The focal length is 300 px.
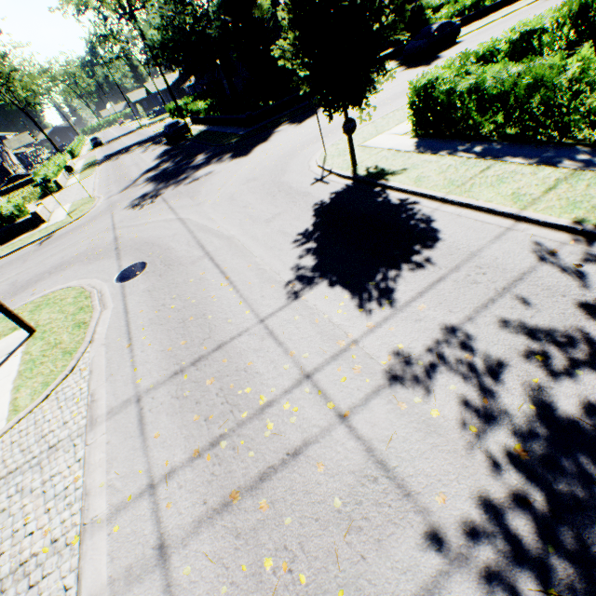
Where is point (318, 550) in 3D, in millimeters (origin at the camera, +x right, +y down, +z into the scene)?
(223, 2686, 3166)

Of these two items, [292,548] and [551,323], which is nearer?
[292,548]

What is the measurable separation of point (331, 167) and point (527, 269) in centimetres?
803

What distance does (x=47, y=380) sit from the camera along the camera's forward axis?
6.69 meters

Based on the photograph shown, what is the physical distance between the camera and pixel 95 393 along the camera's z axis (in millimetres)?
6008

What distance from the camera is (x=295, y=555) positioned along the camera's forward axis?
320 cm

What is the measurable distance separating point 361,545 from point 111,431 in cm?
441

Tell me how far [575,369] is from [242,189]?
12.1m

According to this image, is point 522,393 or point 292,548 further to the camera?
point 522,393

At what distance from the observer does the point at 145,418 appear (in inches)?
203

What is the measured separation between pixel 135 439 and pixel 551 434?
5772 millimetres

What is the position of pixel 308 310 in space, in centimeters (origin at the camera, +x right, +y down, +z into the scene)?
(21, 25, 596)

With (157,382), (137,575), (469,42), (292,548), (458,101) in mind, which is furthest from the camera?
(469,42)

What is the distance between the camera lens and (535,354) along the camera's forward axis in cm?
400

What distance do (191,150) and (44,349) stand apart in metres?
20.9

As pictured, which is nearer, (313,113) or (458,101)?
(458,101)

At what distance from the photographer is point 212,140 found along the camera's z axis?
2369 centimetres

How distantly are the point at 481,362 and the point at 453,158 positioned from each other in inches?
279

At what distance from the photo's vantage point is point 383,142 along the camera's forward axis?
37.8 feet

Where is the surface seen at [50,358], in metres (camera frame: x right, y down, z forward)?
(-6.09, 1.48, 7.34)

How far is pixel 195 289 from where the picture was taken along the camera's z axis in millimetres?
7863

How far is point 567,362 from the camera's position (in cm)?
381

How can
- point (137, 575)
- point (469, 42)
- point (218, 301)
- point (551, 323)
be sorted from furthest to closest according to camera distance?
point (469, 42)
point (218, 301)
point (551, 323)
point (137, 575)
